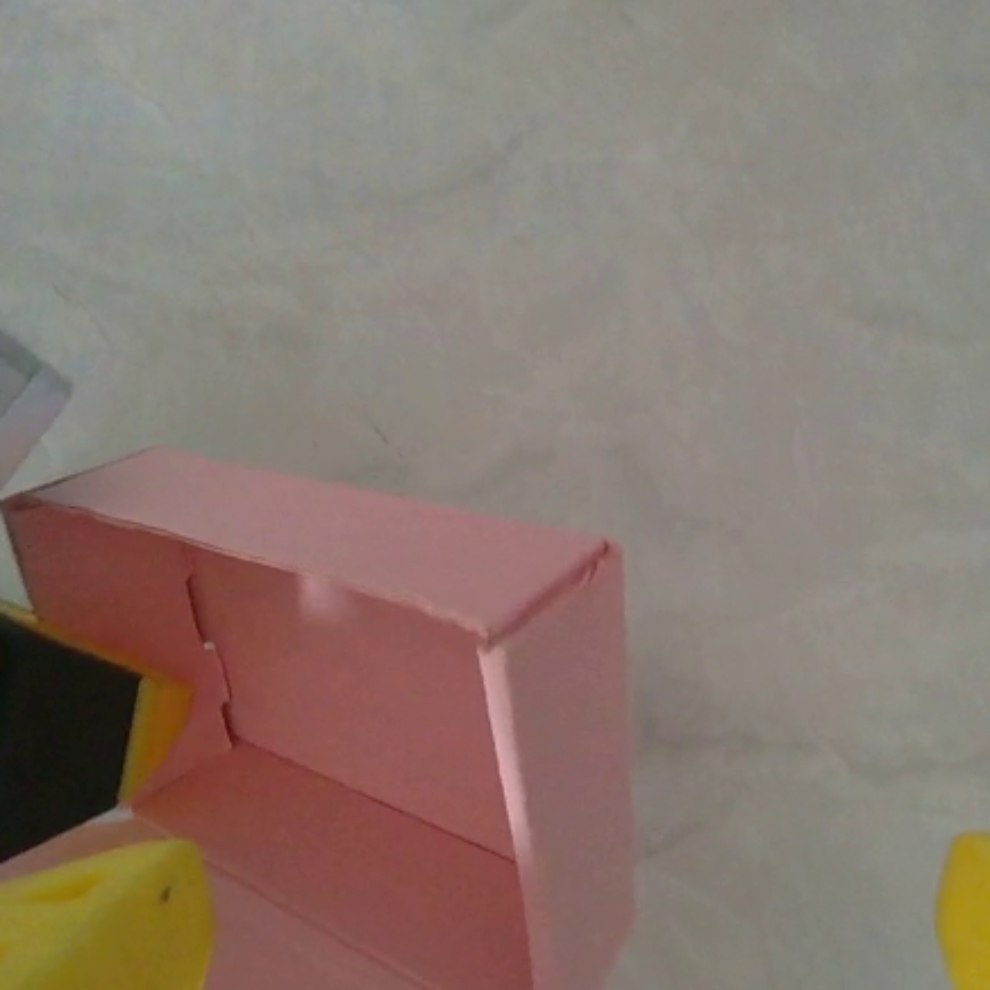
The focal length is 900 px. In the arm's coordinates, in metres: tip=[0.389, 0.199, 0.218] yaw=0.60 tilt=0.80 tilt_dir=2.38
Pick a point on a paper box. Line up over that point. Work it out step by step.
Paper box: at (393, 777)
Where the gripper would land: (709, 852)
Gap right in the image ≈ -0.080 m
Gap up in the image ≈ 0.022 m
Image right, in the arm's axes = (cos(yaw), sin(yaw)) = (cos(0.60), sin(0.60)) = (0.825, 0.565)
Image up, in the arm's axes = (-sin(yaw), cos(yaw)) = (-0.565, 0.825)
Move = gap right · image right + gap up · image up = -0.080 · (0.825, 0.565) + 0.022 · (-0.565, 0.825) = (-0.078, -0.027) m
New position = tip + move = (0.389, 0.199) + (-0.078, -0.027) = (0.311, 0.172) m
Length of the move = √((-0.078)² + (-0.027)²) = 0.083 m
Lined up before the move (within 0.02 m)? 0.083 ≥ 0.02, so no
